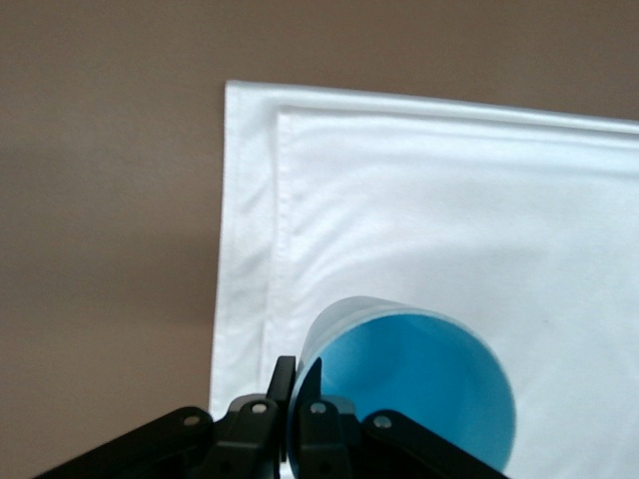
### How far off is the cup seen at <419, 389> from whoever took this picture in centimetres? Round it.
19 cm

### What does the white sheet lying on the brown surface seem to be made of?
Fabric, probably cloth

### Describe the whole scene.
A black gripper reaches in from the bottom edge and grips the rim of a cup that is pale outside and blue inside. Behind the cup, a folded white cloth lies on a plain brown surface.

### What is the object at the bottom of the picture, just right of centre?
A cup with a blue inside

